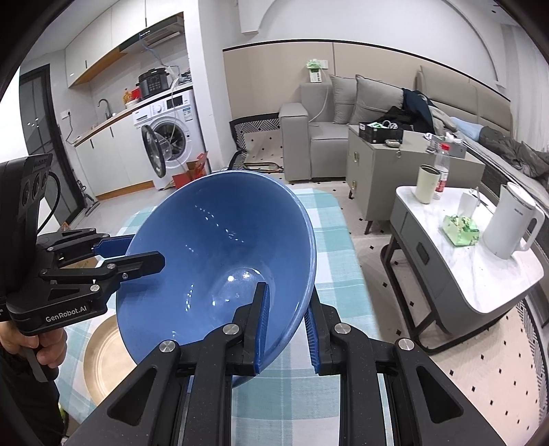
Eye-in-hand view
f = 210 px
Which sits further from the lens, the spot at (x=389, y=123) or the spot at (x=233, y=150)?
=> spot at (x=233, y=150)
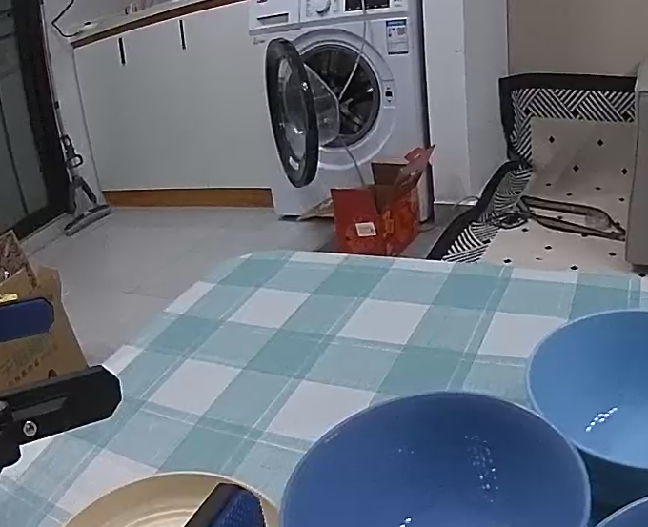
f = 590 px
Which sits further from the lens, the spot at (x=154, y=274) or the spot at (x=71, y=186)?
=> spot at (x=71, y=186)
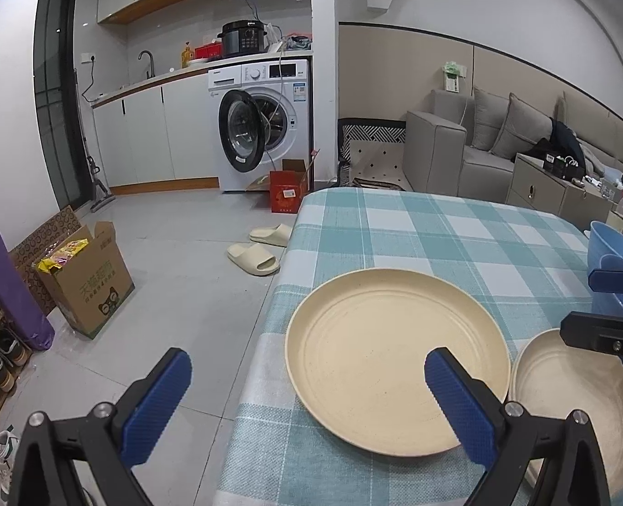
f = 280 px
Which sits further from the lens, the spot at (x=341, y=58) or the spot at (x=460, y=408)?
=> spot at (x=341, y=58)
